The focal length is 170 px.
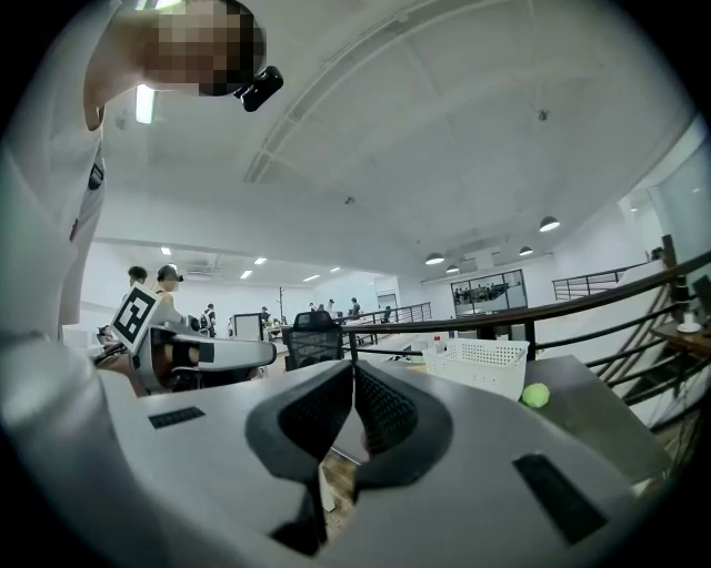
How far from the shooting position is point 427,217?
4265mm

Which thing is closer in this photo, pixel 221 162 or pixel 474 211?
pixel 221 162

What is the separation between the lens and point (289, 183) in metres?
2.715

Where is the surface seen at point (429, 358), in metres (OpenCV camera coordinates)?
(0.281, 0.314, 0.583)

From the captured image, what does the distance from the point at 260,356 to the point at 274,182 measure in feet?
10.997

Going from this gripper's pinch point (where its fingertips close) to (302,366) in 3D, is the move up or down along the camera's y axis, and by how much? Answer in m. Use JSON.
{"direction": "down", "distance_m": 0.688}

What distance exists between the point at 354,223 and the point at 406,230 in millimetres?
1771

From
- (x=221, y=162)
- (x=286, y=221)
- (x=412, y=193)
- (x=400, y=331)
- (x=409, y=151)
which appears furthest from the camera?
(x=412, y=193)

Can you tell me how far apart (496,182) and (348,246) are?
3767 mm

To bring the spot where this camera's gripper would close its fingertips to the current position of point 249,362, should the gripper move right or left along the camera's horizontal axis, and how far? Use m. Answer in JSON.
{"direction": "left", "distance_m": 0.097}

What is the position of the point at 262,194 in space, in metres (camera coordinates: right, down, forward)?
(-1.619, -1.438, 2.448)

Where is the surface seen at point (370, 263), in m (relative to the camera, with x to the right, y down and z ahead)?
(0.356, -0.414, 4.502)

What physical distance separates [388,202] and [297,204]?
2.033 metres

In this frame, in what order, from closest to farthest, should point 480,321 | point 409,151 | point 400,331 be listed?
point 480,321 < point 400,331 < point 409,151

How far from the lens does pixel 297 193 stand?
290.3cm

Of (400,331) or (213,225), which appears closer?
(400,331)

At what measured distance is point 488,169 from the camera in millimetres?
2459

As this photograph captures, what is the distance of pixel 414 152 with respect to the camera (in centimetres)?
231.8

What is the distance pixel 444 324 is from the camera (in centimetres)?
101.0

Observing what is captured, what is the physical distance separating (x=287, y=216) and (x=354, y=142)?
170.5 cm

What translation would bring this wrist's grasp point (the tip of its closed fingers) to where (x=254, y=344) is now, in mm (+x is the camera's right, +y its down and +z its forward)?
(-94, 12, 37)

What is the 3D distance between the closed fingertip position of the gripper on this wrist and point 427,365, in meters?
0.641

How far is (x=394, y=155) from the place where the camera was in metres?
2.398

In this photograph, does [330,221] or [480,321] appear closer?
[480,321]

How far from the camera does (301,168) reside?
2409mm

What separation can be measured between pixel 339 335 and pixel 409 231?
14.301 ft

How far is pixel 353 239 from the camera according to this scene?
13.191ft
